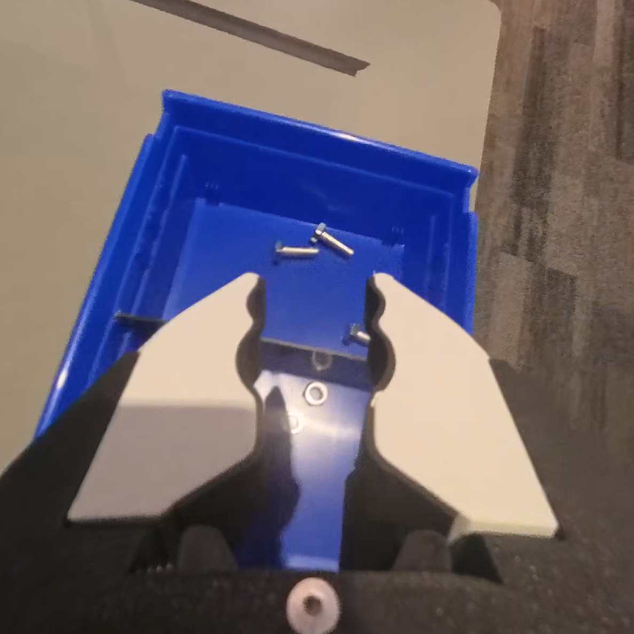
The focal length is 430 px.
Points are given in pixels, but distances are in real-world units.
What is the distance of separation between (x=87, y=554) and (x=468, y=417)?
0.064 meters

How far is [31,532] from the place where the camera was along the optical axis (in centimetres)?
6.0

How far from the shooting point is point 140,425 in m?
0.076

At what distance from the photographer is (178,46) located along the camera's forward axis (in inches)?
15.96

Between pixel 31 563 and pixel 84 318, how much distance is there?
18.5 cm

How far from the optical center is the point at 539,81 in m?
1.506

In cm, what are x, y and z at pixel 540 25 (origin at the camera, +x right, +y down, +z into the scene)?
(84.0, -109.8, 160.0)

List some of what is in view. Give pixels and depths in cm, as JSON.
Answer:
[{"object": "blue divided bin", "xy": [303, 153], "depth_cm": 29.8}]

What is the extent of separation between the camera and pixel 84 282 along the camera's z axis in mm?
327

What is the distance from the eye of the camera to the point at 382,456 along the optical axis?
7.2 cm

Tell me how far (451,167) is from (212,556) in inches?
11.27

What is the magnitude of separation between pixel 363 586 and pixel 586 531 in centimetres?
3.5

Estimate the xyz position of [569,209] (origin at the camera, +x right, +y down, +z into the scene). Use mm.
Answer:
(799, -342, 1357)

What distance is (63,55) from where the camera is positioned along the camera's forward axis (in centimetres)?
38.1

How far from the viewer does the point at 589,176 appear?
1.413 meters
